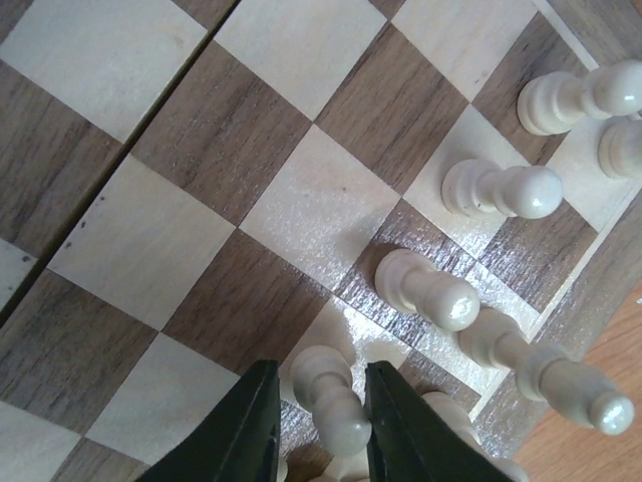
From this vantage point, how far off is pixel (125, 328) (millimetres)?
90 mm
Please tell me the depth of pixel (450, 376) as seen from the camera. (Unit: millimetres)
115 mm
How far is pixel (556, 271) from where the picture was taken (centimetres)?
11.8 cm
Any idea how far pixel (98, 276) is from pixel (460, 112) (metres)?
0.097 m
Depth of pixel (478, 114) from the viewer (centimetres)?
10.3 cm
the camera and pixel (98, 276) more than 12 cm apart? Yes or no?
no
